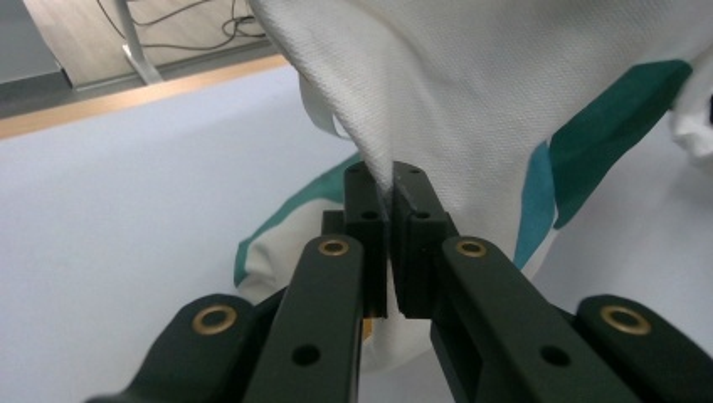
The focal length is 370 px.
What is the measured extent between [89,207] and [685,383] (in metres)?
0.321

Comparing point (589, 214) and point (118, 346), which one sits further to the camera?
point (589, 214)

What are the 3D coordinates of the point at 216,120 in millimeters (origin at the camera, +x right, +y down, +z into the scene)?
(-135, -79, 353)

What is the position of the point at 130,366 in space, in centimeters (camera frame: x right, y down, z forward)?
(-12.2, 9.0, 19.6)

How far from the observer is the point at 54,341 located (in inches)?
7.85

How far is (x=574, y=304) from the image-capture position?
25.9 cm

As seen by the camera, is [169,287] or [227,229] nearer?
[169,287]

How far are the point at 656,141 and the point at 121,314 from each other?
554 millimetres

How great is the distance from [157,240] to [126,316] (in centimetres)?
5.6

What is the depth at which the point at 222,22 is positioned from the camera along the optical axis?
1.956 metres

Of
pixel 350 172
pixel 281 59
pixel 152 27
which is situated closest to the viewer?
pixel 350 172

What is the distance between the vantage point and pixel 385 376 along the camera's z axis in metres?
0.210

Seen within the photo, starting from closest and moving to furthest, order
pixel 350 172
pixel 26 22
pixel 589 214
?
1. pixel 350 172
2. pixel 589 214
3. pixel 26 22

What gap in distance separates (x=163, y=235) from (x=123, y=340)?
2.93 inches

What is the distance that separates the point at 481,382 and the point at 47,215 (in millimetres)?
308

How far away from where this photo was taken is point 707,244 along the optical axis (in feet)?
1.043

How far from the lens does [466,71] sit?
136 mm

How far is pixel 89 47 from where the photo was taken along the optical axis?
1.606 meters

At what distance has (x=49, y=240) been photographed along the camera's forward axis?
0.241 m

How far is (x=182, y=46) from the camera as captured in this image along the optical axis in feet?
5.688

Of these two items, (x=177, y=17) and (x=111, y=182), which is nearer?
(x=111, y=182)

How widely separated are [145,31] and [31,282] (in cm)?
197.8

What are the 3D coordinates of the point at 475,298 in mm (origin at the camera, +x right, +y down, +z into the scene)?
(21, 17, 62)
